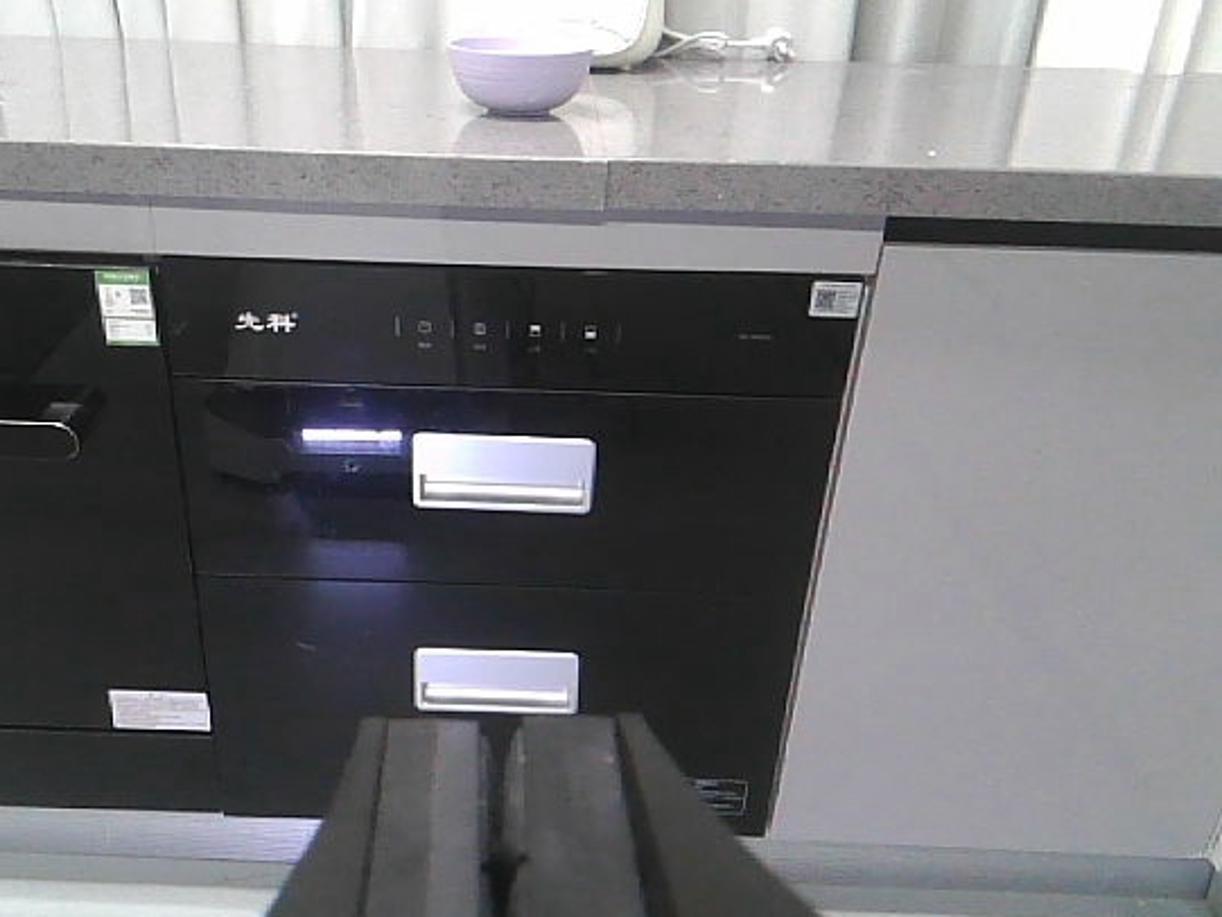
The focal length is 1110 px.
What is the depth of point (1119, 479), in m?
1.006
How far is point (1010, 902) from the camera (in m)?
1.258
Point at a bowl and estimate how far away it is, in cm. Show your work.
Position in the image: (511, 75)
Edge pixels: (457, 76), (583, 76)
Apparent size = 583 − 457 = 126 px
Real size ≈ 11.2 cm
Distance = focal length × real size / apparent size = 1110 × 11.2 / 126 = 98.7 cm
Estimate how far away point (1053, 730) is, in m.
1.142
